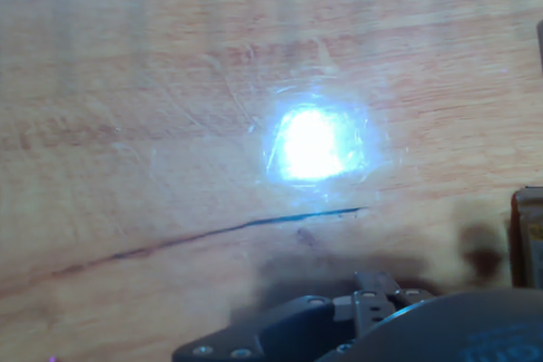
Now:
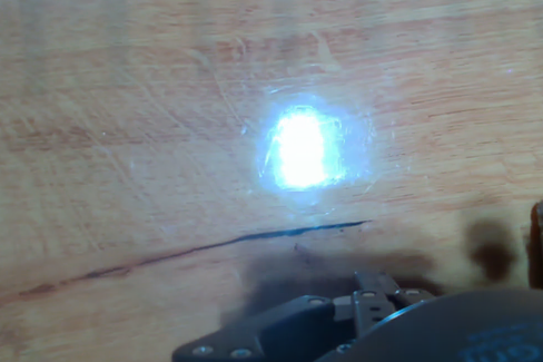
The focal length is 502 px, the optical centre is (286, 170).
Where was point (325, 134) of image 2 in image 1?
[327, 129]
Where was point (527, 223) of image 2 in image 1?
[508, 209]
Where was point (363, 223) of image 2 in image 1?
[359, 209]
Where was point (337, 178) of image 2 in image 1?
[336, 169]
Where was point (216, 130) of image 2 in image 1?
[227, 127]
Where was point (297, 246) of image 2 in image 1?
[300, 230]
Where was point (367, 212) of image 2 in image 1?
[363, 199]
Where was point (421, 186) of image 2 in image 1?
[411, 176]
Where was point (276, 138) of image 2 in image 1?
[281, 134]
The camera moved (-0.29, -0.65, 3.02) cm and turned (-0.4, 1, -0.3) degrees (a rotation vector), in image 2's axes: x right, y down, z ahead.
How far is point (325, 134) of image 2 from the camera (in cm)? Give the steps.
Match in image 1: (327, 129)
Lens distortion: small
Without the rotation = (327, 129) rotated by (0.4, -1, 0.3) degrees = (318, 126)
Shift in y = 126 - 134 = -8 px, too small to triangulate
Estimated depth ≈ 26.5 cm
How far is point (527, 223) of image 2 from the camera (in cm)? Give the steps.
Match in image 1: (508, 209)
Lens distortion: small
Without the rotation = (508, 209) rotated by (0.4, -1, 0.3) degrees = (497, 206)
Shift in x = 497 - 527 = -30 px
Pixels from centre = 497 - 286 = 211 px
Depth = (focal length · move right - pixels from centre · move ahead) / shift = (502 · (-0.29) - 211 · 3.02) / (-30) = (-145.58 - 637.22) / (-30) = -782.8 / (-30) = 26.1 cm
